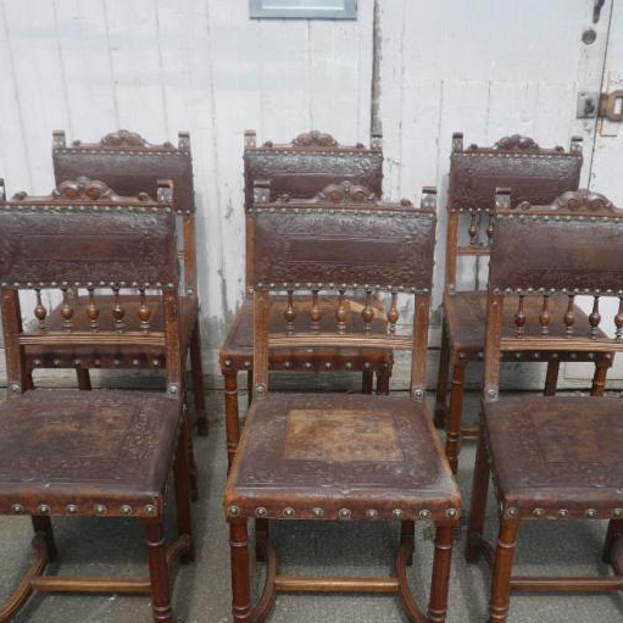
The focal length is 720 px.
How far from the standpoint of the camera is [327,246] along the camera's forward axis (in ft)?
6.86

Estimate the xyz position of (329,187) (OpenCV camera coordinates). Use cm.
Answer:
(5, -35, 208)

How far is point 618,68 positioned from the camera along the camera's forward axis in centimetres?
304

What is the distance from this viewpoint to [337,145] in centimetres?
287

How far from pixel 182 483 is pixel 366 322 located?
0.79 m

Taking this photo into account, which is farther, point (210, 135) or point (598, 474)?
point (210, 135)

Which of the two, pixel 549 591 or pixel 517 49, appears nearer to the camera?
pixel 549 591

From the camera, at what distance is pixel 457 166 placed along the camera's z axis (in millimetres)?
2905

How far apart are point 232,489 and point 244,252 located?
5.75 ft

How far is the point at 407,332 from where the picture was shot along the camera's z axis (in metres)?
3.45

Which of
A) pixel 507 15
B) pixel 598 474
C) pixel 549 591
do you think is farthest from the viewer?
pixel 507 15

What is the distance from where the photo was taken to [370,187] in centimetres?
279

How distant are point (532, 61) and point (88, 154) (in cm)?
185

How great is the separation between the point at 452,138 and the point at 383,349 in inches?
41.9

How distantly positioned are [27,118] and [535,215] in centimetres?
225

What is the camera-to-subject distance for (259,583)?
2.32m

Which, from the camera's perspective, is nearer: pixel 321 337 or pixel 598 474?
pixel 598 474

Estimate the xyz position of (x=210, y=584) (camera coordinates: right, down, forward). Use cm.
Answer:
(-33, 90, 236)

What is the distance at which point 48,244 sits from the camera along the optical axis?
214 centimetres

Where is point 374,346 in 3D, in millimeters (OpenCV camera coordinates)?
(195, 109, 2199)

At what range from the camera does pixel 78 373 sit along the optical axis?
2.84 metres

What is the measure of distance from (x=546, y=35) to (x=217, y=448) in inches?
87.8

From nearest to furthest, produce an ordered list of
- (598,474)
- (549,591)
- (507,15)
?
(598,474)
(549,591)
(507,15)
